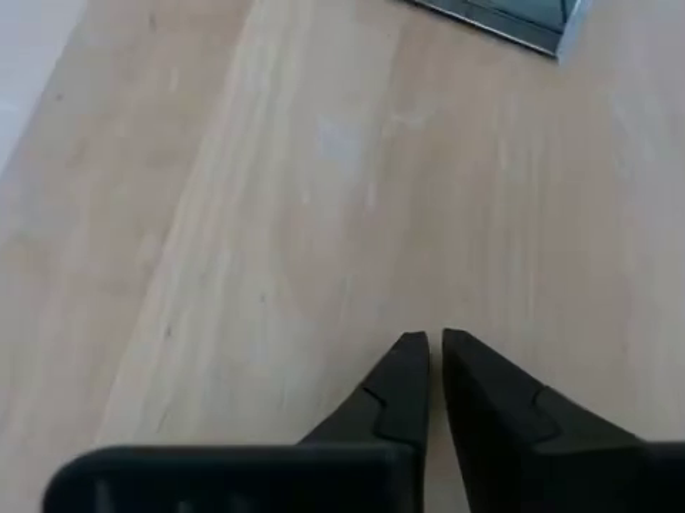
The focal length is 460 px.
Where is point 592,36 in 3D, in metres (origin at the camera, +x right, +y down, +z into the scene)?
(0.077, -0.068, 0.135)

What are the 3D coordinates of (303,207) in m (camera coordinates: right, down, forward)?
(-0.010, -0.013, 0.123)

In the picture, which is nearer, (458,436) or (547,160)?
(458,436)

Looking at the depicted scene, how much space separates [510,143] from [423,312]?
0.06 meters

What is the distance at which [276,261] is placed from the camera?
119 millimetres

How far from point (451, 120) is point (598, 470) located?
10.6 centimetres

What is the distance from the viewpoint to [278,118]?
131 mm

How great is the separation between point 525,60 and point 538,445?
0.387 ft

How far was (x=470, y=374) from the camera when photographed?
80mm

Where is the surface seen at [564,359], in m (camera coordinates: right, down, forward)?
(0.054, 0.025, 0.108)

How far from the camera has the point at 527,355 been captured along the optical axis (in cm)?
10.9

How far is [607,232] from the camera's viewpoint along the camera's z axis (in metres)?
0.12

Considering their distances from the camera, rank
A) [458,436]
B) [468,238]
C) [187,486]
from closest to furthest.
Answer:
1. [187,486]
2. [458,436]
3. [468,238]

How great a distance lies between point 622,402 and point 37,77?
0.582 feet

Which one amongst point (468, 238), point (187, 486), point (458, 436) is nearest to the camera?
point (187, 486)

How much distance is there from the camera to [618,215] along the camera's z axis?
0.387ft

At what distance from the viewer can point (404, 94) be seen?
132mm

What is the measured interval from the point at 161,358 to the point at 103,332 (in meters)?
0.02

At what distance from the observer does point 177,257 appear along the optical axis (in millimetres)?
120

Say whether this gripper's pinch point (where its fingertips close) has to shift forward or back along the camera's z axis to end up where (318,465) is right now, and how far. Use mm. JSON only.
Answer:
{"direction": "back", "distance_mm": 73}

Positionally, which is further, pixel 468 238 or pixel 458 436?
pixel 468 238

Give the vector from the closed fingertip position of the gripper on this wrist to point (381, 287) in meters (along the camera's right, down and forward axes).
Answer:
(-0.011, -0.012, 0.008)

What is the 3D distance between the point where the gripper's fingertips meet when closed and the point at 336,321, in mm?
23

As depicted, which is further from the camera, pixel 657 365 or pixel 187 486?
pixel 657 365

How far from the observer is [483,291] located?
114 mm

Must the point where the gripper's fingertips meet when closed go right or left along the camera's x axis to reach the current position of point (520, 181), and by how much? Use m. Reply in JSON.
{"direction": "right", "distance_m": 0.028}

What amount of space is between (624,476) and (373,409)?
0.119ft
